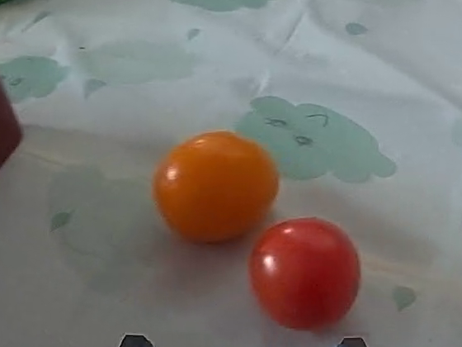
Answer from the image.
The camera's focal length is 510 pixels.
Operator: Which side of the orange tomato near [218, 182], right or left in the camera view, faces away from the red tomato near [304, 271]?
Robot: left
Operator: Looking at this photo, which side of the orange tomato near [218, 182] holds the red tomato near [304, 271], right or left?
Robot: right
